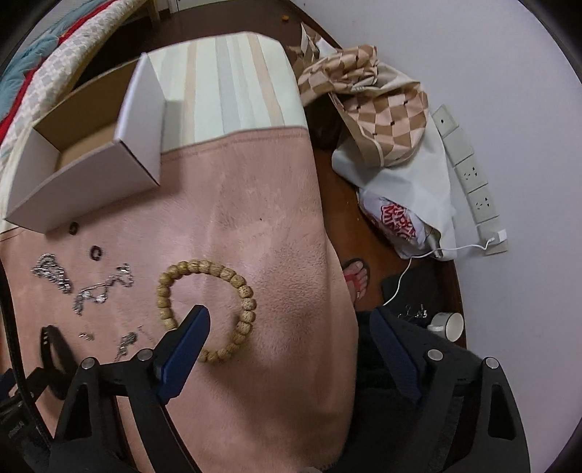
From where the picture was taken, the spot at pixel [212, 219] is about 16 cm away.
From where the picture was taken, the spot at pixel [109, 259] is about 15 cm away.
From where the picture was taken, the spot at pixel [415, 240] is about 50 cm away.
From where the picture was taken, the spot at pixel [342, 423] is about 15 cm away.
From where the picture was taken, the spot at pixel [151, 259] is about 15 cm away.
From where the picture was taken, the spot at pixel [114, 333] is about 14 cm away.
